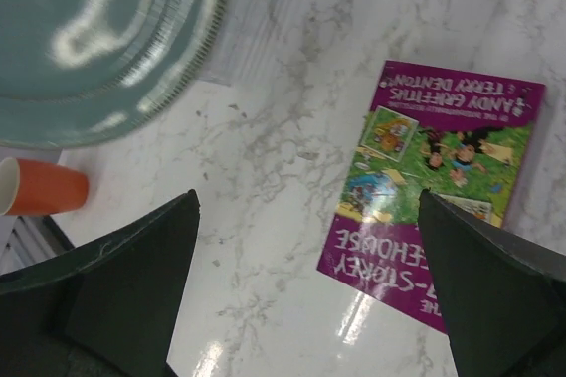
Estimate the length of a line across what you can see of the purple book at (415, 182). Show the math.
True size ≈ 12.7 cm
Endpoints: (353, 161), (505, 212)
Size in the image = √((505 - 353)² + (212 - 161)²) = 160 px
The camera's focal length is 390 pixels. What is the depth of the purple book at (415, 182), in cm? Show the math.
Distance from the camera = focal length × true size / size in the image = 390 × 12.7 / 160 = 31.0 cm
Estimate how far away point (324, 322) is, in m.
0.363
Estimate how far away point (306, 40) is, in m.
0.432
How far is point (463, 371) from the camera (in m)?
0.107
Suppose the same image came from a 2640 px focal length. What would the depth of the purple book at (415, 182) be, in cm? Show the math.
Distance from the camera = focal length × true size / size in the image = 2640 × 12.7 / 160 = 209.6 cm
